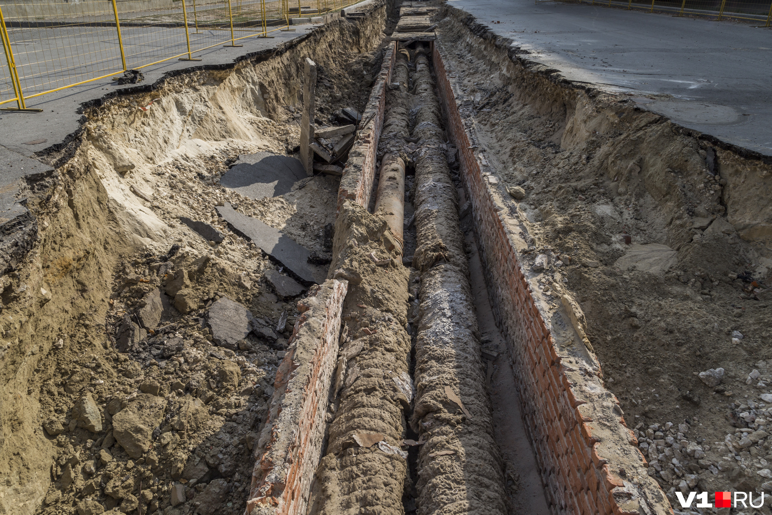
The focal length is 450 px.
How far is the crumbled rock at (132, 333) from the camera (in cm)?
386.1
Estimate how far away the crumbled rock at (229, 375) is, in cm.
387.1
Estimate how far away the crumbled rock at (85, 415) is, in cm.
326.6
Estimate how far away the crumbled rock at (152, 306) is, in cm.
410.9
